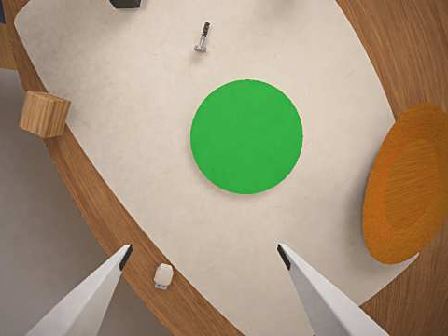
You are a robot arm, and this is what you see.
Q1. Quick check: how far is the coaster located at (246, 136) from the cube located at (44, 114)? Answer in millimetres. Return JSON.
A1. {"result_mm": 158}

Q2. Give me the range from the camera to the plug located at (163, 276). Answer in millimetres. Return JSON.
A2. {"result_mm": 196}

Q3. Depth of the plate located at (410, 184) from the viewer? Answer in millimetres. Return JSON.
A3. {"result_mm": 215}

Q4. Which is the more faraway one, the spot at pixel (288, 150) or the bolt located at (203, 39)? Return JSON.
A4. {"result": "spot at pixel (288, 150)"}

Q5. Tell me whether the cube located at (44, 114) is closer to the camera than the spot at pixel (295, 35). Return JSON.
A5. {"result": true}

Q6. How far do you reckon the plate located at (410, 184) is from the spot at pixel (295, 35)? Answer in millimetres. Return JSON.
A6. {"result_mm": 207}

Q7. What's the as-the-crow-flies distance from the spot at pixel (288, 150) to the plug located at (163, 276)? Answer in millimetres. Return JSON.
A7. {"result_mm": 157}

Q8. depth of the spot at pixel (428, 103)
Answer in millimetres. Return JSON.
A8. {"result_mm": 180}

